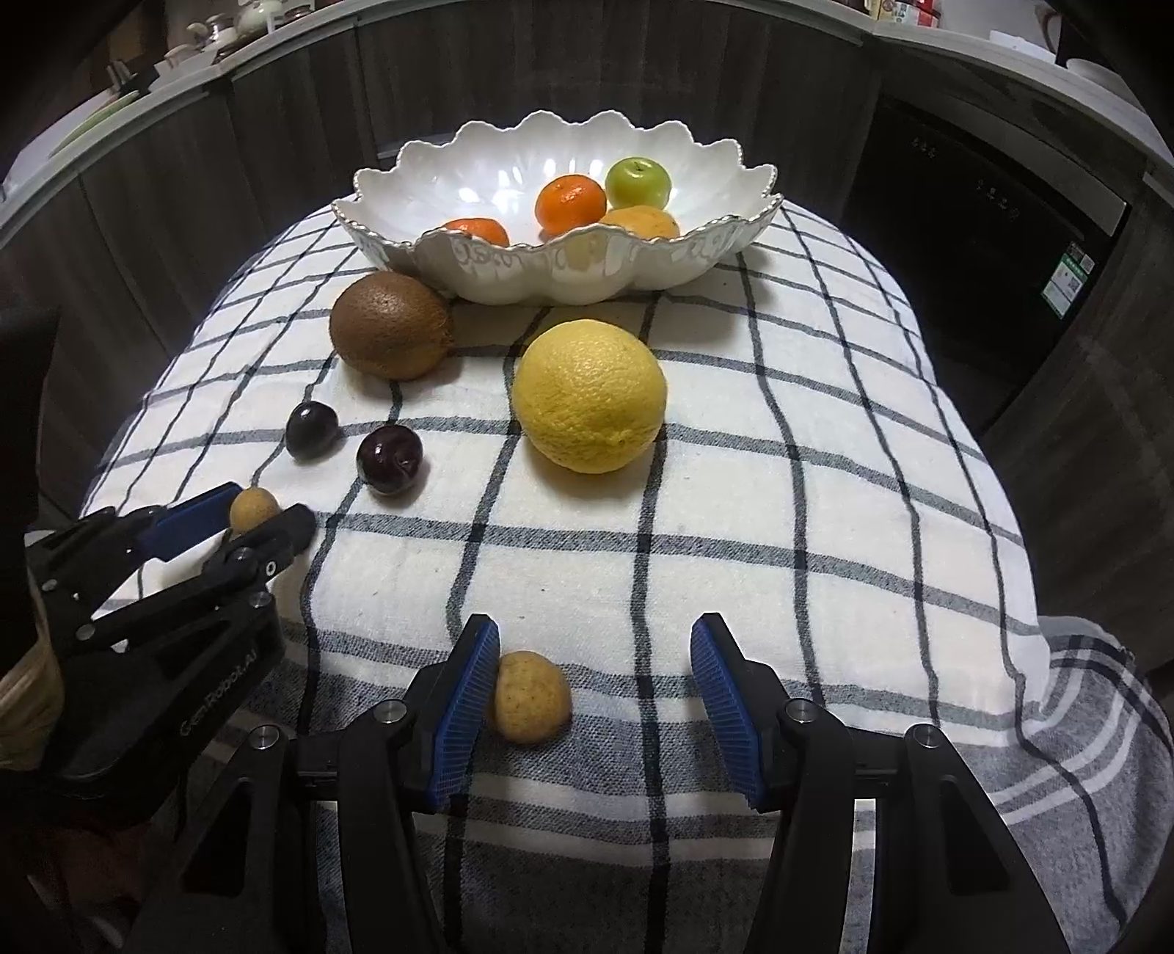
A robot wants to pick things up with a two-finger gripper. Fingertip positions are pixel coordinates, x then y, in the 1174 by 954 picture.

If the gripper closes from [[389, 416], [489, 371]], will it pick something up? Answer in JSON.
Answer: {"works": false, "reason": "misses"}

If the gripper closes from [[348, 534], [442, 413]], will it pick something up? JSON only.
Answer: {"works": true}

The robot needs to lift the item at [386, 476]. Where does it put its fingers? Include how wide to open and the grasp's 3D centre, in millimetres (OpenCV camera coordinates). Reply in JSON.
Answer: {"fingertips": [[343, 501], [447, 439]], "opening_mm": 50, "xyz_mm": [-80, -14, 169]}

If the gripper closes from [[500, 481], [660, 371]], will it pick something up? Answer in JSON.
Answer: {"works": true}

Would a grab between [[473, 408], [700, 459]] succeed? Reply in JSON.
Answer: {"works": true}

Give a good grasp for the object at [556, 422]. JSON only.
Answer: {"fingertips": [[486, 415], [686, 418]]}

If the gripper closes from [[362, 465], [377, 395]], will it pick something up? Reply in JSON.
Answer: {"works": false, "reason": "misses"}

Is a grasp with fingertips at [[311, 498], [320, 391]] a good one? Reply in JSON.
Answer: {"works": true}

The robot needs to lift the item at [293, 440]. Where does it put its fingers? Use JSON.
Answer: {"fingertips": [[313, 396], [323, 490]]}

